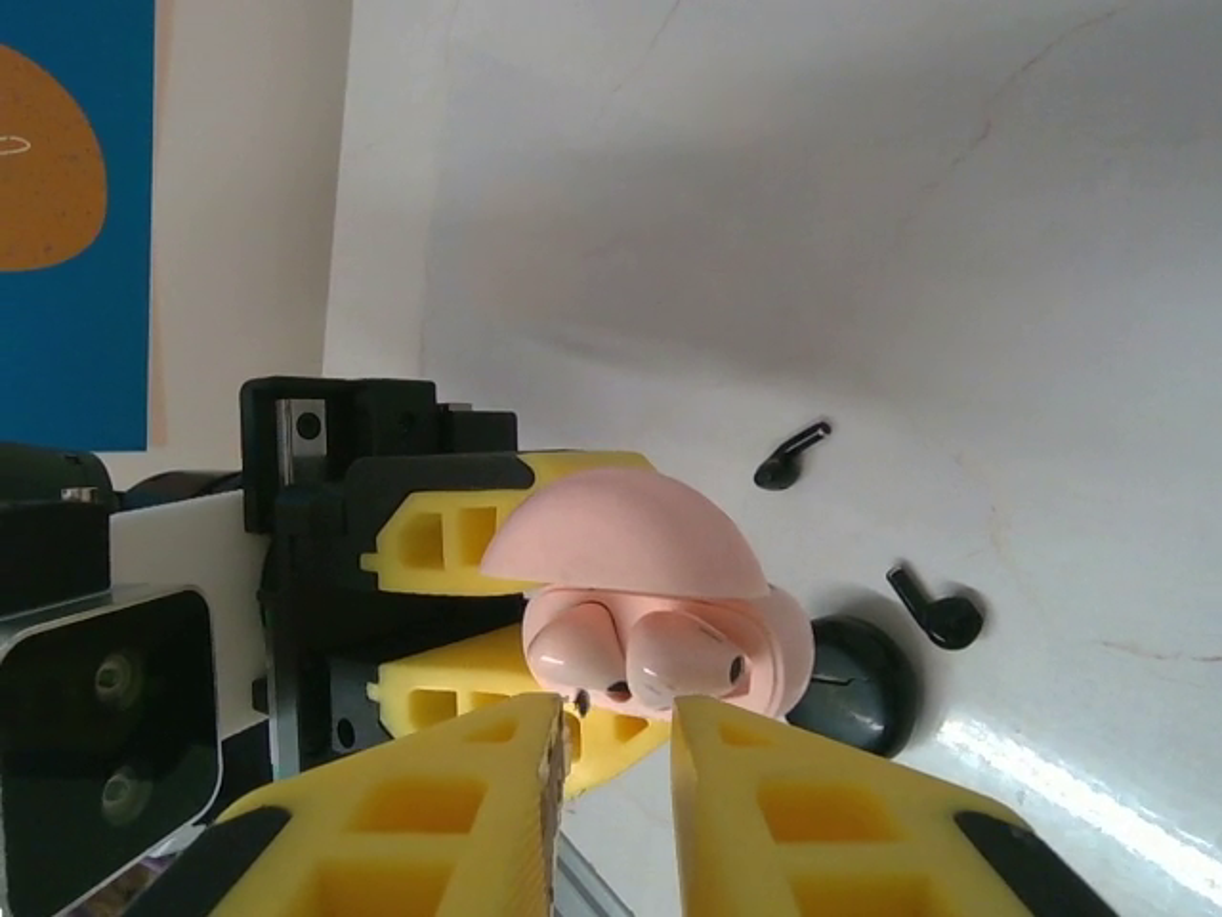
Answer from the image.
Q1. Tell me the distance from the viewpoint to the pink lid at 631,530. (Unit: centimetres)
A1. Depth: 10.4 cm.

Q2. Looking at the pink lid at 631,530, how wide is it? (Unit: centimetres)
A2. About 1.8 cm, judging by the image.

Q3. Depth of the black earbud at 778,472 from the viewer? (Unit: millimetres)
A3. 272 mm, roughly.

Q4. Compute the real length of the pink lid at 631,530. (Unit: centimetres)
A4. About 3.5 cm.

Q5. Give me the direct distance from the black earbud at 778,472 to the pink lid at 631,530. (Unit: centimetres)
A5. Approximately 17.8 cm.

